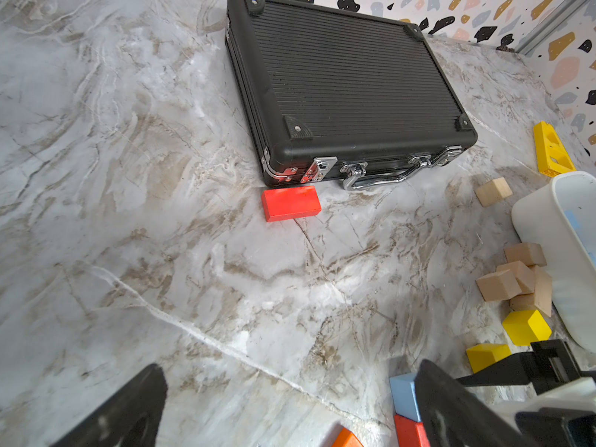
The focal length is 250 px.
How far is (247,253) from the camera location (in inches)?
9.70

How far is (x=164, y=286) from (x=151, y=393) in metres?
0.146

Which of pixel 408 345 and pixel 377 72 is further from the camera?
pixel 377 72

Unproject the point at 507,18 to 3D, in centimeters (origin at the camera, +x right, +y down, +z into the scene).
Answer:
(49.2, -45.1, 62.4)

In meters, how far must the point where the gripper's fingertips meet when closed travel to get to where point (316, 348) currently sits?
0.156

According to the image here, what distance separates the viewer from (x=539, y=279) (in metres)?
0.339

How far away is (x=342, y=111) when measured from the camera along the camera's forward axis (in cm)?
27.4

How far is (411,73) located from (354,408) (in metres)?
0.380

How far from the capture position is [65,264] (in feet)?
0.635

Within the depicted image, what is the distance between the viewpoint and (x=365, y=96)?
0.976ft

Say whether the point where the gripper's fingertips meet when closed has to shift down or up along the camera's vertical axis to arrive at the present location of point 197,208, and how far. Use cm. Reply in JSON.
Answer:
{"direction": "up", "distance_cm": 6.7}

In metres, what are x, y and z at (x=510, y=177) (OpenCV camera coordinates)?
(0.374, -0.076, 0.459)

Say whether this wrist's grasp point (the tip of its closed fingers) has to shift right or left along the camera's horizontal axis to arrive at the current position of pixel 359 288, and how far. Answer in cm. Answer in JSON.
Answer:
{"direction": "right", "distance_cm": 6.9}

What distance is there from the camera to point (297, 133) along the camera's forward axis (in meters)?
0.235

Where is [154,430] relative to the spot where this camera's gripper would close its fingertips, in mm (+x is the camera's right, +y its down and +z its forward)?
(-47, 13, -11)

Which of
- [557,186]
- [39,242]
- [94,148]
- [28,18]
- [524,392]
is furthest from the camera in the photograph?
[557,186]

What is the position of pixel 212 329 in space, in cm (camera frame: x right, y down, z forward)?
(-7.5, 8.6, 21.2)

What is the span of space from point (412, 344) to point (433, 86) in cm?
31.5

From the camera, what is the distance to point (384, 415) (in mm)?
236

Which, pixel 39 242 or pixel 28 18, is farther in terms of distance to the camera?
pixel 28 18

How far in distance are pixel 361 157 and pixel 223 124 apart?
0.160 metres

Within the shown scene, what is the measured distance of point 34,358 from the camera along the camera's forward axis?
0.550ft

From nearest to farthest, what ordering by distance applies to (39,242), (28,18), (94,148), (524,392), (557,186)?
(39,242), (94,148), (28,18), (524,392), (557,186)

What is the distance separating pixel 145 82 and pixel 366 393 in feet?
1.251

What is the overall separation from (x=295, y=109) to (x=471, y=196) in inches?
12.51

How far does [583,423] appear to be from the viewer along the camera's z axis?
0.142 meters

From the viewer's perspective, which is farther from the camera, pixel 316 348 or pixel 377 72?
pixel 377 72
